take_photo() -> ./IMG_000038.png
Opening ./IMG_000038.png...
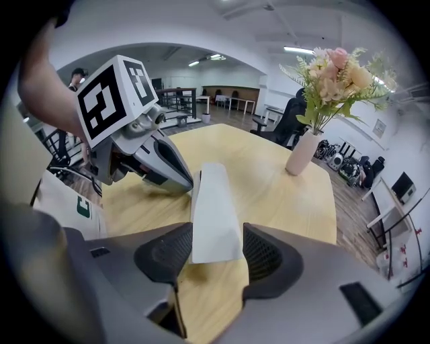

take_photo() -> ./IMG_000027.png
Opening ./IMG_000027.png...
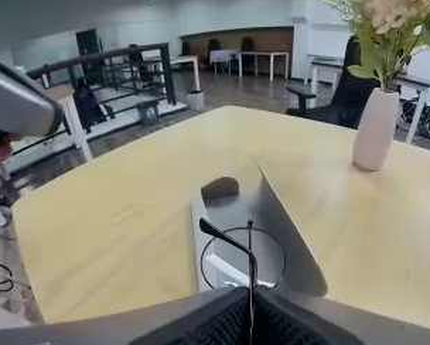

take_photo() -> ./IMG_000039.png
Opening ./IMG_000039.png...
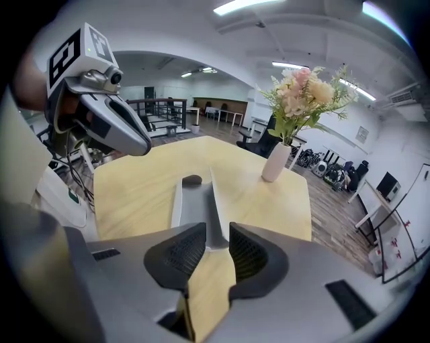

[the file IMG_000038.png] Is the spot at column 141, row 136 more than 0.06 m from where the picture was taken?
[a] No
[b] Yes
[b] Yes
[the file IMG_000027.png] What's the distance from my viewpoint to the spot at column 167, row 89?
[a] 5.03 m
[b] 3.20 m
[b] 3.20 m
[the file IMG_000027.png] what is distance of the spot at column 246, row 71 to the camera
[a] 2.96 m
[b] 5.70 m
[b] 5.70 m
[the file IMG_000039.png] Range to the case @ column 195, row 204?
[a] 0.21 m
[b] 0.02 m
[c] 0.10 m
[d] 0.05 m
[a] 0.21 m
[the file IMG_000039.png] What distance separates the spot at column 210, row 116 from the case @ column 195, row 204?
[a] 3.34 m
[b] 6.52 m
[b] 6.52 m
